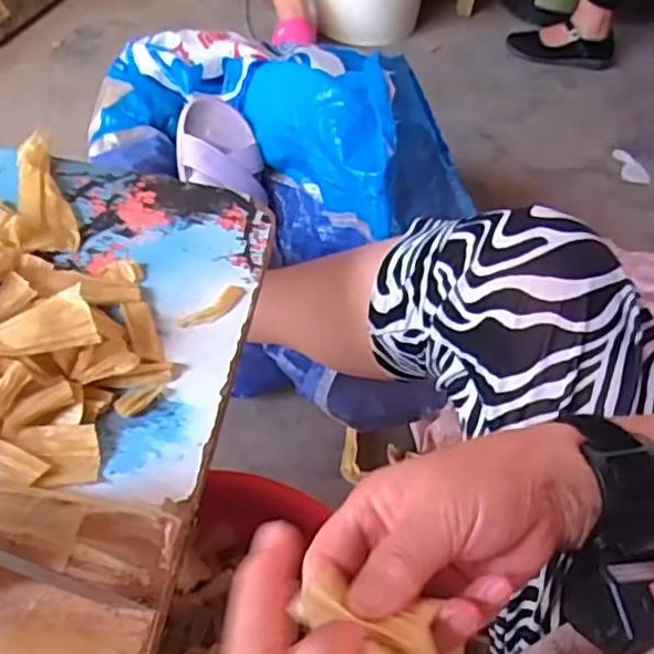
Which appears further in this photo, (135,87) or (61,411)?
(135,87)

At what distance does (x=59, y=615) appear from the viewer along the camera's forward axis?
28.5 cm

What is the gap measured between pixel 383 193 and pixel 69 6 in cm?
114.9

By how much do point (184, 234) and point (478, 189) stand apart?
901mm

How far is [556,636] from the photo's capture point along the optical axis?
1.276 ft

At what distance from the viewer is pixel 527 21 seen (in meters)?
1.50

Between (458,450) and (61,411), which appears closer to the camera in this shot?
(458,450)

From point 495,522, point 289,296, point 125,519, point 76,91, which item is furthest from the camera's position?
point 76,91

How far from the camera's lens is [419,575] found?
26.1 centimetres

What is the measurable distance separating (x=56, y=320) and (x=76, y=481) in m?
0.09

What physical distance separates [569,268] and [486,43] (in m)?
1.21

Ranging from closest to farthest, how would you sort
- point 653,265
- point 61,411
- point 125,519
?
1. point 125,519
2. point 61,411
3. point 653,265

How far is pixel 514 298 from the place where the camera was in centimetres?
42.1

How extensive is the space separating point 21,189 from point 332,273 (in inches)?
9.32

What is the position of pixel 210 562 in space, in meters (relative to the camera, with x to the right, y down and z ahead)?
(-0.086, 0.173, 0.507)

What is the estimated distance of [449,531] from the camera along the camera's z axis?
0.27 metres

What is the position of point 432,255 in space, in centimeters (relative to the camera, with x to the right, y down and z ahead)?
(7.1, -4.9, 47.6)

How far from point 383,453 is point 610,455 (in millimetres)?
594

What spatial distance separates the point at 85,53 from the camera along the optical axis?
4.395ft

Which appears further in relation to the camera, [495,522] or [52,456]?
[52,456]

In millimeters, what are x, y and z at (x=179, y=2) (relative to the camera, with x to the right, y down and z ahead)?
(-313, -687, 1477)

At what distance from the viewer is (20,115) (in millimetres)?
1218

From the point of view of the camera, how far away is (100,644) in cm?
28.0
